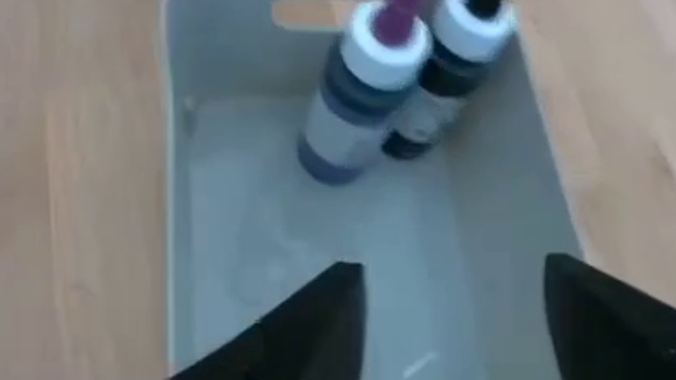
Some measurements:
**Question:** What is the forward (approach-axis) distance from the jaw tips to the purple-tipped bottle seen at [383, 49]?
**Answer:** around 9.4 centimetres

**Question:** What vertical offset, in the gripper frame, lies between the black-tipped bottle seen at [475, 12] and the gripper's approach axis?
**Answer:** 4.2 centimetres up

**Question:** which way to nudge the arm for the purple-tipped bottle seen at [383, 49], left or right
**Answer:** left

**Question:** Checking: how far is the black-tipped bottle seen at [475, 12] from my camera right now?
**Answer:** around 19.4 centimetres

**Question:** How far does the black-tipped bottle seen at [475, 12] sit to either side of the jaws?
**Answer:** 1.4 centimetres to the right

